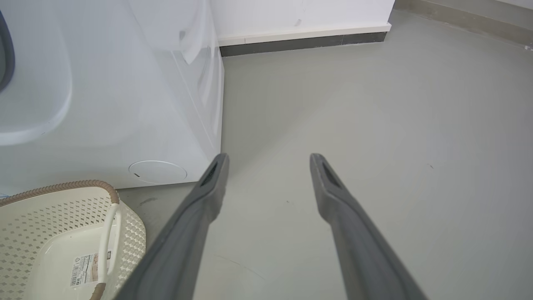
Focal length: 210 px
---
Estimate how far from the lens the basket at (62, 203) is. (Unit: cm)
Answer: 39.7
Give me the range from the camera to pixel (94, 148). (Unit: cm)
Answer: 35.4
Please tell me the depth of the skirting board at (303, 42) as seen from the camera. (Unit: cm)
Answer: 84.4
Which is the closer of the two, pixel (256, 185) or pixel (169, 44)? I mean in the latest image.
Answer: pixel (169, 44)
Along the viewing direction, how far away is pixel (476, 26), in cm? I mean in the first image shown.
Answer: 87.5
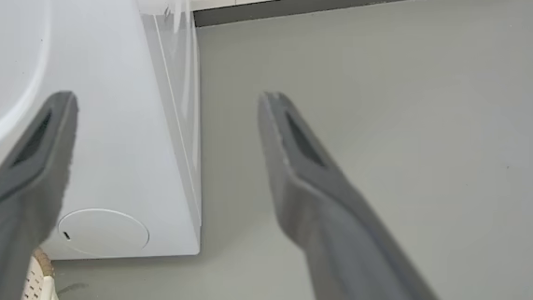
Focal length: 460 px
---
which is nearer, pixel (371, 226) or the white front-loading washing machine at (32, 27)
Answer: pixel (371, 226)
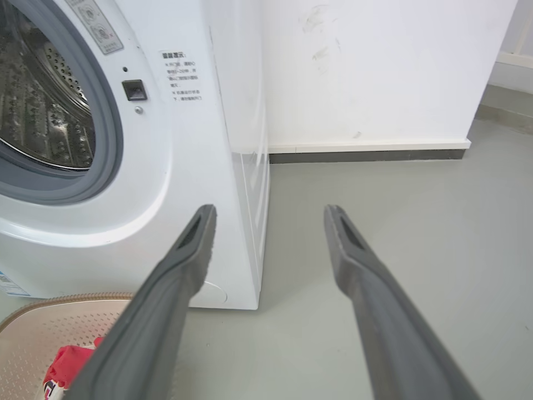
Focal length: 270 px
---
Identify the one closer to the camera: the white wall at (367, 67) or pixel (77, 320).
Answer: pixel (77, 320)
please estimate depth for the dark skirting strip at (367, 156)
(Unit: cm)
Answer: 99.3
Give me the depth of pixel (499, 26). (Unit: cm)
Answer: 71.4
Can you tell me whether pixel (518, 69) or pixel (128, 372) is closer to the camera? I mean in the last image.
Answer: pixel (128, 372)
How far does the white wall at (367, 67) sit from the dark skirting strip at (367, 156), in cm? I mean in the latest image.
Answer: 30.7
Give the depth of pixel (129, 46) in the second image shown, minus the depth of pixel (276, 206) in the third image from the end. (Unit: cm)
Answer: -11.2
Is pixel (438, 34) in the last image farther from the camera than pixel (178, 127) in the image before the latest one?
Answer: yes
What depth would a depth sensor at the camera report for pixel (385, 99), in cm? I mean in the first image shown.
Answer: 66.5
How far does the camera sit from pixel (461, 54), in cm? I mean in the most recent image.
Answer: 76.5
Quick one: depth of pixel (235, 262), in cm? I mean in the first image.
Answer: 41.9
